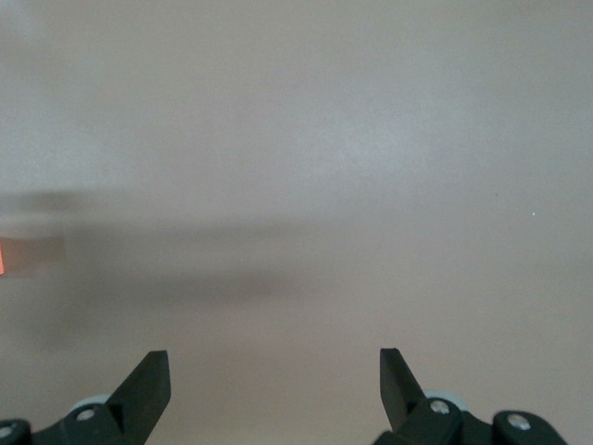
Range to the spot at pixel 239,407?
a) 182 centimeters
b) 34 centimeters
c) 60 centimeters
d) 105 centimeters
c)
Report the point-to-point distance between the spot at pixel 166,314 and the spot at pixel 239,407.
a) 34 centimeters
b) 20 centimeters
b)
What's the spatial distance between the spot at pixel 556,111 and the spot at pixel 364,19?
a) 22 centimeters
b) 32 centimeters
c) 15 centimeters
b)
